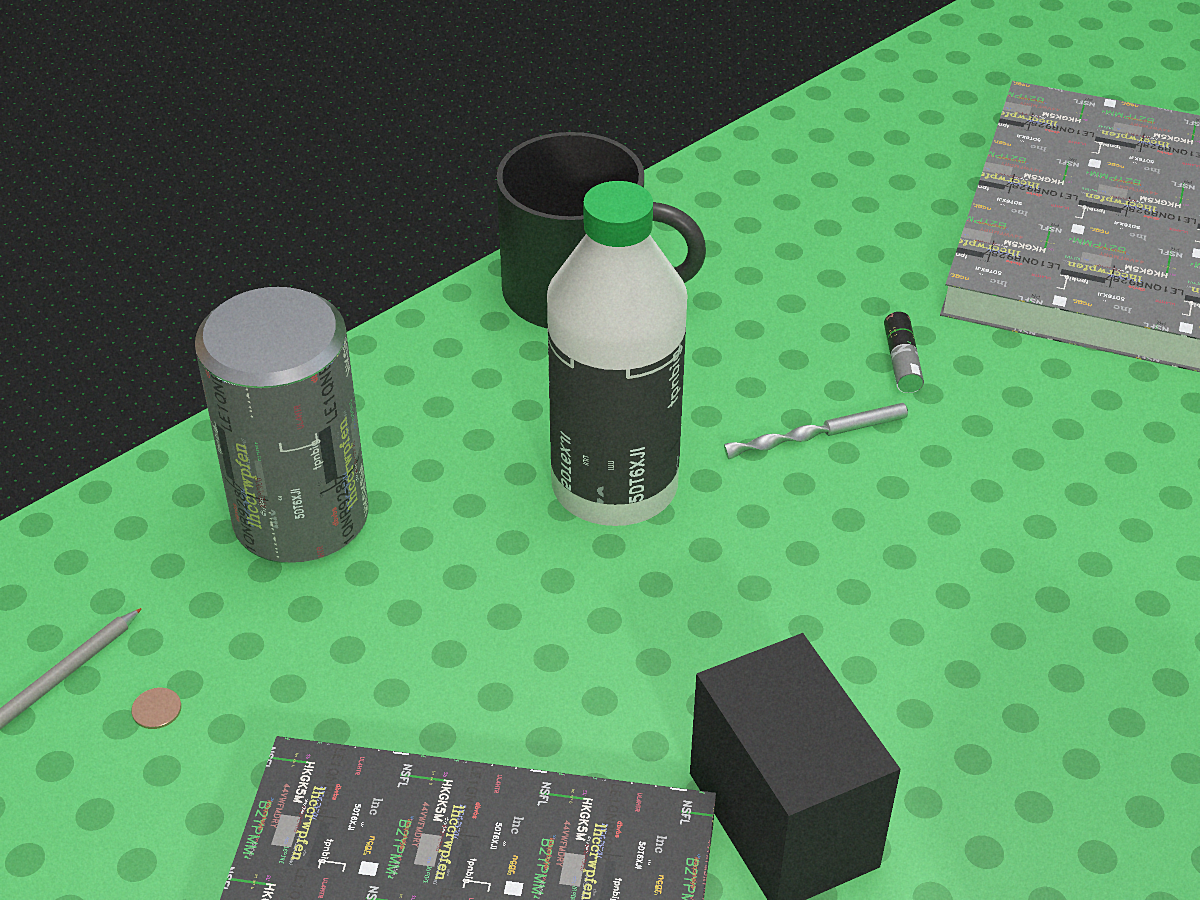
Q: Please report the distance between the lens and the block at pixel [792, 770]. Tell me briefly.
A: Around 68.1cm.
Q: Tell me how far into the scene the can at pixel [284, 422] sits, measured from the camera. Tell me briefly.
A: 77.8cm from the camera.
Q: The spot at pixel [1011, 101] closer than the bottle at pixel [616, 364]? Yes or no?
A: no
Q: How far back from the lens is the spot at pixel [1115, 219]? Tell me briefly.
A: 100.4cm or so.
Q: distance camera the spot at pixel [606, 833]
Tell me briefly.
A: Approximately 71.3cm.
